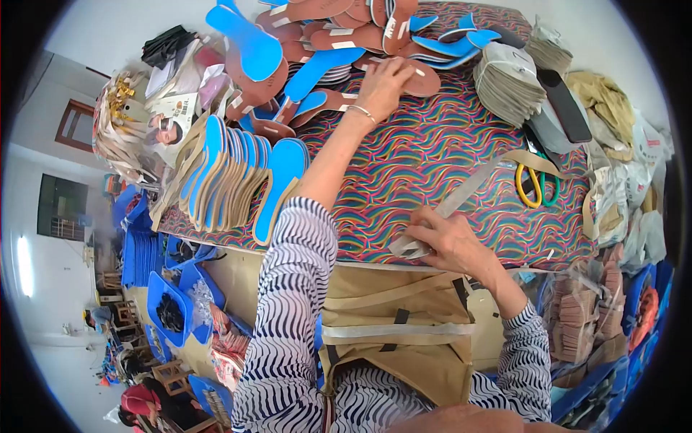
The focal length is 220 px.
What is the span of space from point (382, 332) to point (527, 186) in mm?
406

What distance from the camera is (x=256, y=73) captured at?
1.010ft

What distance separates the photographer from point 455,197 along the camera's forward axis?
0.347 m

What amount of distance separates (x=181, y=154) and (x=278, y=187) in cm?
44.1

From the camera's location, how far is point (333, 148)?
315 millimetres

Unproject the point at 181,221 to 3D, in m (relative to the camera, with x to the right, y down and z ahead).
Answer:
(-0.558, 0.027, 0.614)

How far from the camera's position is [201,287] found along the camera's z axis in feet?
4.457

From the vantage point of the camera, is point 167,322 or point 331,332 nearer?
point 331,332

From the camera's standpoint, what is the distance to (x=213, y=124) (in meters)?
0.338

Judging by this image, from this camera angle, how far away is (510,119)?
0.302 m

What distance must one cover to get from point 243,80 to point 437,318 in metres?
0.649

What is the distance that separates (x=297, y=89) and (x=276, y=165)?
0.548 feet

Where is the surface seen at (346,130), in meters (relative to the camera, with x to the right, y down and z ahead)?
(0.005, -0.125, 0.319)

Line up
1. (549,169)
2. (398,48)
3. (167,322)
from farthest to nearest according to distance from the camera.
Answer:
(167,322)
(398,48)
(549,169)

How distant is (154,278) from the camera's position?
1250 mm

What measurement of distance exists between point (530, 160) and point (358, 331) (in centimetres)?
48.7

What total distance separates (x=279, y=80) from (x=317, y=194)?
0.252 m

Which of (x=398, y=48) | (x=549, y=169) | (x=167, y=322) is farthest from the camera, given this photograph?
(x=167, y=322)

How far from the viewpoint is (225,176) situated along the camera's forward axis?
39.7 cm

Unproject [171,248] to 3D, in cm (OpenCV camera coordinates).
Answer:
(-120.2, 24.8, 118.8)

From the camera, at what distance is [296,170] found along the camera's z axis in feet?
1.364

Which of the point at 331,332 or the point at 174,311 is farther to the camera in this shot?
the point at 174,311

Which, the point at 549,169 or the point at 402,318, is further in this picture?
the point at 402,318
